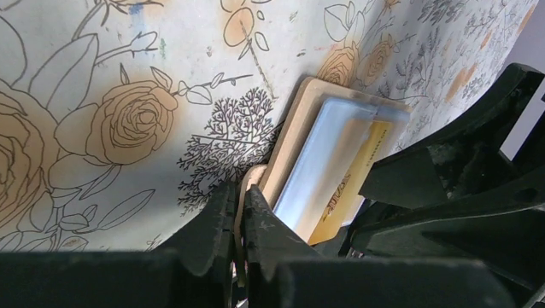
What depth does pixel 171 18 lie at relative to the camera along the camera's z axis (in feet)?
0.296

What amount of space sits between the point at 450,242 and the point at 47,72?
0.602 ft

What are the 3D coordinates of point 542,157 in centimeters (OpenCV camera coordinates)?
(13.6, 0.2, 19.6)

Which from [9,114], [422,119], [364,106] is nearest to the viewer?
[9,114]

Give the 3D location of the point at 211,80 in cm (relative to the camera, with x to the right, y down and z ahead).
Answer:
(-1.9, -2.3, 11.3)

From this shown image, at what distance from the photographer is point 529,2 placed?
463 millimetres

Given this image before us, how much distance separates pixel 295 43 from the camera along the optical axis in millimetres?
137

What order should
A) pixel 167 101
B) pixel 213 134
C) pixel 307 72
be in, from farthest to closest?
pixel 307 72 → pixel 213 134 → pixel 167 101

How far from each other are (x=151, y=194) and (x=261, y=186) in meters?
0.059

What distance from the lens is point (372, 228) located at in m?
0.194

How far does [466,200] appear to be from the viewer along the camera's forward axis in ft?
0.579

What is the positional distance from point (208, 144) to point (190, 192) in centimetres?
2.0

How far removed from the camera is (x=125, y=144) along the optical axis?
0.099 m

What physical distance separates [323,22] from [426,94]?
0.666ft

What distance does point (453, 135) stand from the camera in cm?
22.4

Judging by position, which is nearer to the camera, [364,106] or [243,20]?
[243,20]

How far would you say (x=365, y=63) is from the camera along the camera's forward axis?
0.192 meters

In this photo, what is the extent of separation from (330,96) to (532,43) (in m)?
0.515

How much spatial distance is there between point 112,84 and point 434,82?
290 mm

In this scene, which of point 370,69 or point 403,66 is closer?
point 370,69

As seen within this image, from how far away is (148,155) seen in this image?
0.108 metres

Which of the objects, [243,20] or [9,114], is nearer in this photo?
[9,114]

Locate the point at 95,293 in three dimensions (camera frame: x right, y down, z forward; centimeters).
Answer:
(-1.5, 1.2, 3.1)
